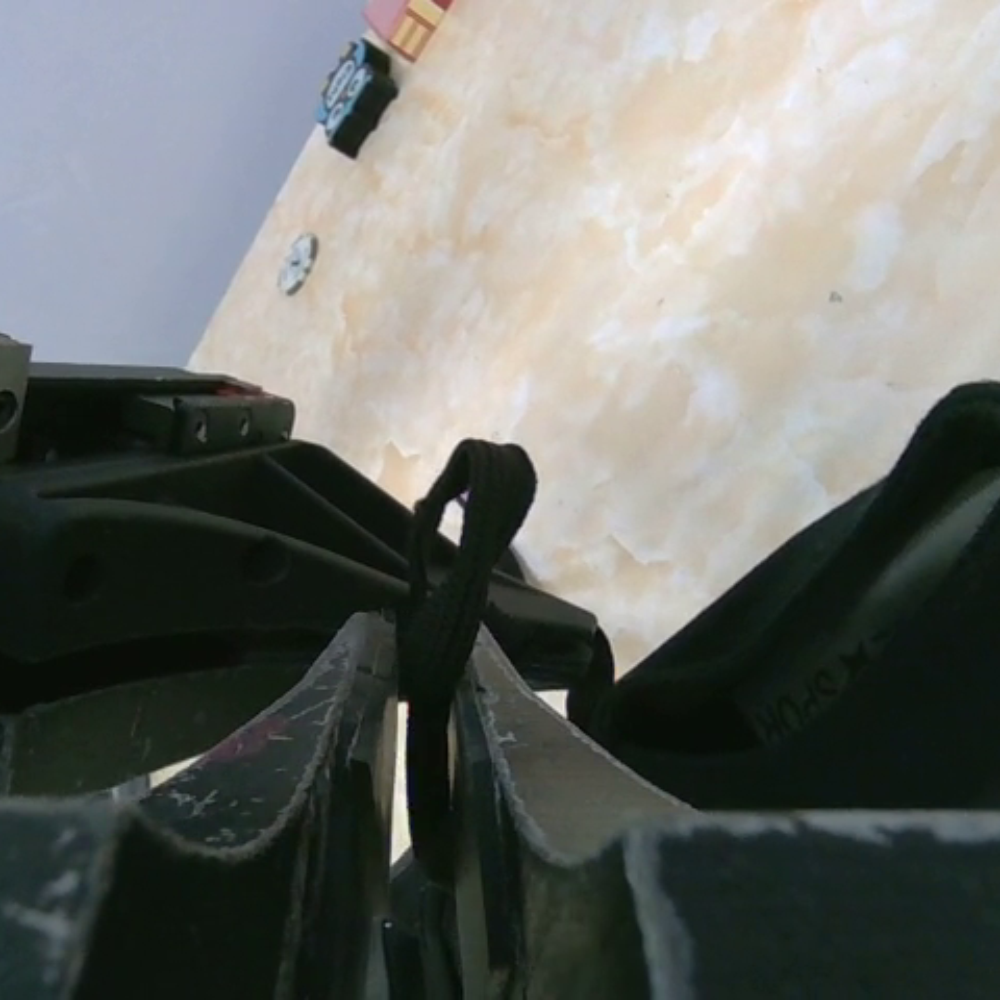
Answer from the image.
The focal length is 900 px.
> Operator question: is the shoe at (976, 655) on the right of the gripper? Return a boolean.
true
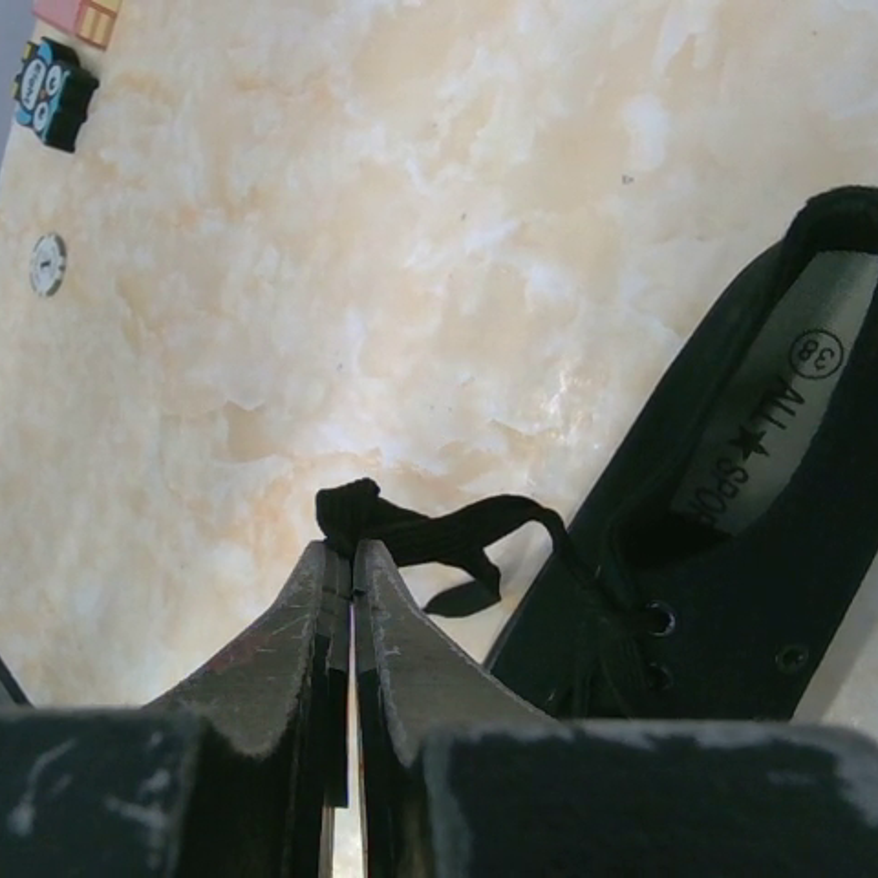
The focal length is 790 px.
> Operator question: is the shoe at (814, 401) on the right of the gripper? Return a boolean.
true
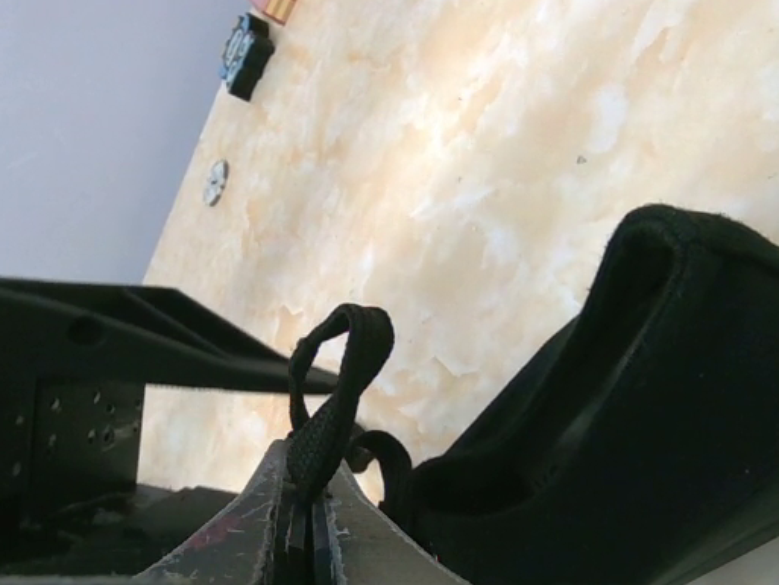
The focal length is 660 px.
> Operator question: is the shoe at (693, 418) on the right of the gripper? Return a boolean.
true
